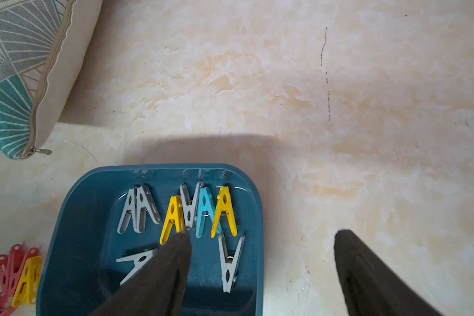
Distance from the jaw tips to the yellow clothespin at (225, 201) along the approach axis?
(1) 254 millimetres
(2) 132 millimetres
2

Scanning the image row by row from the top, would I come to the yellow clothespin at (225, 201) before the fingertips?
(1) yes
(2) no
1

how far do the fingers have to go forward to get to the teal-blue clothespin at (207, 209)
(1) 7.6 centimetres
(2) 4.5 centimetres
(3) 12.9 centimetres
3

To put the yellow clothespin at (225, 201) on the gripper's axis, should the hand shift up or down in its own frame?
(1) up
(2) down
2

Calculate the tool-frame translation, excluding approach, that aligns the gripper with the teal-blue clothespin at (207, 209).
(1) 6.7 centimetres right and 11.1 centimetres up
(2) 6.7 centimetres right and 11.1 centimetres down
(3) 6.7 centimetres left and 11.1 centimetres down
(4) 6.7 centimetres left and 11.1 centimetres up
3

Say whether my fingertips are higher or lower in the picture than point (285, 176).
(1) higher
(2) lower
2

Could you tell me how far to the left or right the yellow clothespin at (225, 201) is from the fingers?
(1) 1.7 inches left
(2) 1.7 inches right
1

